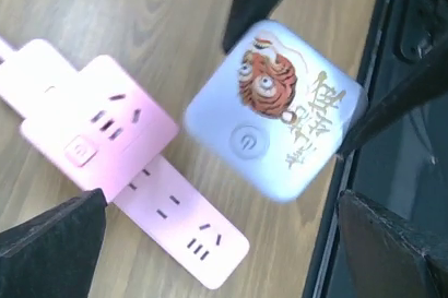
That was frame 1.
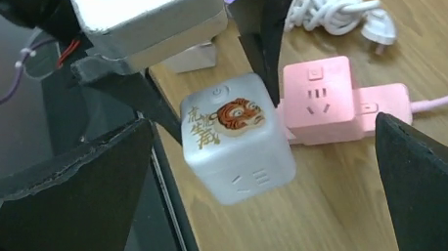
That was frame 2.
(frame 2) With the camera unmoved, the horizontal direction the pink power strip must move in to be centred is left.
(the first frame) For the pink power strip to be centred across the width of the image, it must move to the right.
